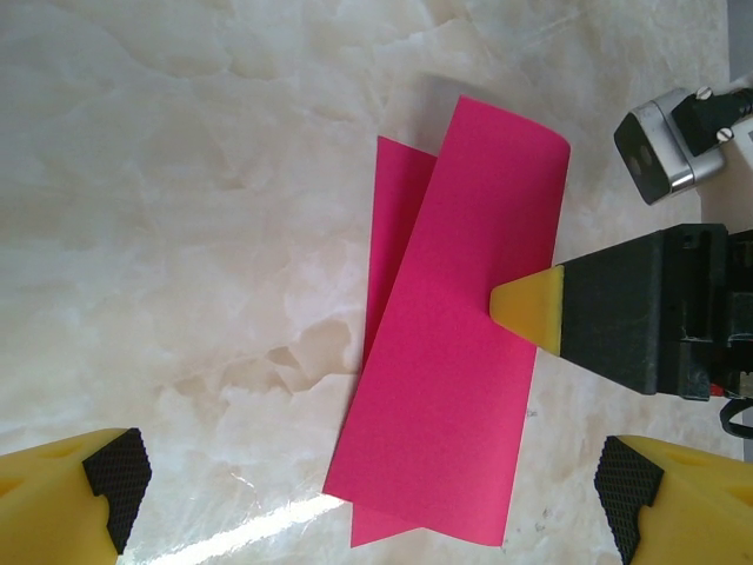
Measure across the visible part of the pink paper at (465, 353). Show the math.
Real span ~ 20.7 cm
Edge pixels: (409, 522), (541, 127)
Span in the image = sqrt((541 - 409)**2 + (522 - 127)**2) = 416 px
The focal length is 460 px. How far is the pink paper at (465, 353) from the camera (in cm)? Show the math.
Distance from the camera = focal length * real span / span in the image = 460 * 20.7 / 416 = 22.9 cm
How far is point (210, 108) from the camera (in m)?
0.17
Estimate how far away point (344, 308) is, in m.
0.21
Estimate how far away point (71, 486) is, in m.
0.07
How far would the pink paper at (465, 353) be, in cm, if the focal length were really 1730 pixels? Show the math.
Distance from the camera = focal length * real span / span in the image = 1730 * 20.7 / 416 = 86.1 cm
